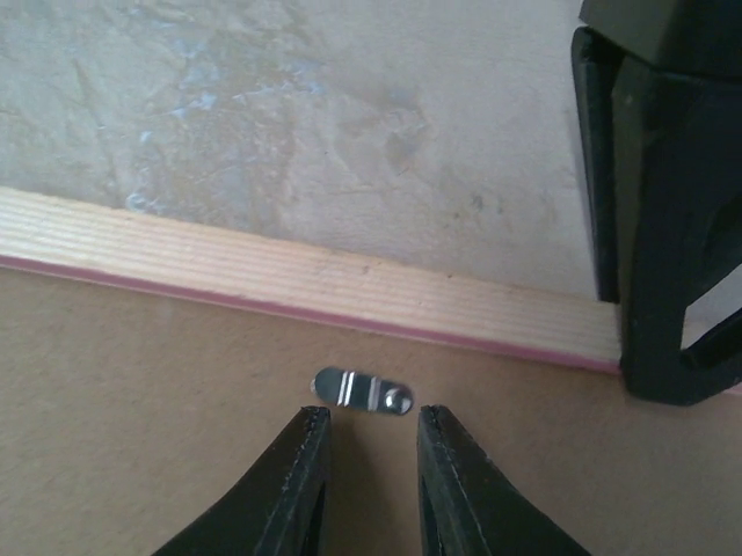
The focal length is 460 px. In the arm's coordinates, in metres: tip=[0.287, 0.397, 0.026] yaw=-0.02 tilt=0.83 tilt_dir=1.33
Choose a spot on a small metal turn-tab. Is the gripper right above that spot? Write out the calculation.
Small metal turn-tab: pixel (362, 390)
Spot straight below the gripper: (361, 434)
Gap right in the picture: about 0.000 m
Gap up in the picture: about 0.010 m
Picture right, in the arm's axes = (cos(yaw), sin(yaw)) = (cos(-0.02), sin(-0.02)) = (1.000, -0.020)
Picture up, in the arm's axes = (-sin(yaw), cos(yaw)) = (0.020, 1.000)
Move = gap right * picture right + gap up * picture up = 0.000 * (1.000, -0.020) + 0.010 * (0.020, 1.000) = (0.000, 0.010) m
Goal = tip + move = (0.287, 0.397) + (0.000, 0.010) = (0.287, 0.407) m
Distance to move = sqrt(0.000^2 + 0.010^2) = 0.010 m
Lined up (within 0.02 m)? 0.010 < 0.02, so yes
